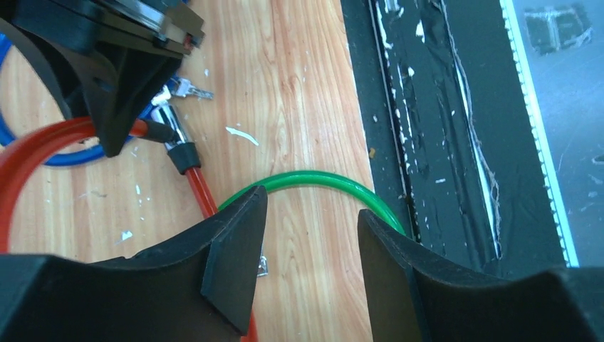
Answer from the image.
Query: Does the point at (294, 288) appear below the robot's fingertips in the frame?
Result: Yes.
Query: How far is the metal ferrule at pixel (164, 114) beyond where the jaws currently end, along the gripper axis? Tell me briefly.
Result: It's 12.7 cm.
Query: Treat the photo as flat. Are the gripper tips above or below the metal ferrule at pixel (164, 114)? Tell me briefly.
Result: In the photo, the gripper tips are below the metal ferrule at pixel (164, 114).
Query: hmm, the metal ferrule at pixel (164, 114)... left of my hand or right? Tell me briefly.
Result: Left, as far as I can tell.
